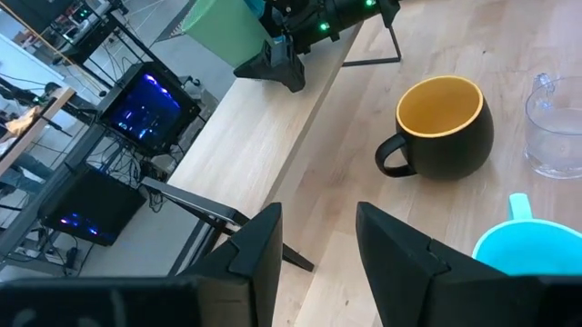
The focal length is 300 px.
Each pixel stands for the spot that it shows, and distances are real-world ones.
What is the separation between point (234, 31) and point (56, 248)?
9.128 feet

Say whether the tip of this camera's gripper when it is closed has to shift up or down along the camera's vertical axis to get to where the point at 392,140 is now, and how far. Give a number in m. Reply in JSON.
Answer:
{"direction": "up", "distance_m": 0.050}

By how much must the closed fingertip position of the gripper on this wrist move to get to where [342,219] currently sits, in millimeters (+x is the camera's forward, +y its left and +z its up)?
(314, -60, -57)

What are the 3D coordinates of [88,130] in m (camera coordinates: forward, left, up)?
(2.201, 1.546, 0.274)

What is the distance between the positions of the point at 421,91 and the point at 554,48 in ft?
0.762

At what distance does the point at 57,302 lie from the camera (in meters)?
0.036

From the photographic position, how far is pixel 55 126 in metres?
2.174

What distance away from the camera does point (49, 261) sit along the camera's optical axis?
225.5 cm

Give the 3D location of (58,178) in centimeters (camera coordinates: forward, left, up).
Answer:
(214.2, 172.7, -8.8)

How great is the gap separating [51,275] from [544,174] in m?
2.926

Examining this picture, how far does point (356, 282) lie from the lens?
1.208 feet

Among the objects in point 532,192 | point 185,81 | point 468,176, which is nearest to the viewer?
point 532,192

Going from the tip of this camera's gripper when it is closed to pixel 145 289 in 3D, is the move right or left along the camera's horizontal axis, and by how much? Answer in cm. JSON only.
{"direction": "left", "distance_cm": 2.8}

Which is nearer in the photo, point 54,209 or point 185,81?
point 54,209

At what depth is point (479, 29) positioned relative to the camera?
48.8 centimetres

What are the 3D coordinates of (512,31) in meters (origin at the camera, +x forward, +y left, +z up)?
(0.454, -0.342, 0.211)

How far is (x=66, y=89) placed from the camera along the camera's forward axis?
6.916 feet

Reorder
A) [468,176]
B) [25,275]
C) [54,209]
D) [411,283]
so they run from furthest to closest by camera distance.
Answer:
[25,275], [54,209], [468,176], [411,283]

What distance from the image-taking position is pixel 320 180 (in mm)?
483

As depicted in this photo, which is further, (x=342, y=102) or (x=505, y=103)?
(x=342, y=102)

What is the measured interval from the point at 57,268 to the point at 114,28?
6.607ft

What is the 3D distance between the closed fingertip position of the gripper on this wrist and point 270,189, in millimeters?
216

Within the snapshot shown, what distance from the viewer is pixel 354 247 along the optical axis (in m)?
0.393

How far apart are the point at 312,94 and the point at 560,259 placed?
29.5 cm

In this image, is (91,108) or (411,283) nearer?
(411,283)

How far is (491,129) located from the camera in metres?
0.317

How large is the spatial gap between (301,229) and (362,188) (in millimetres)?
111
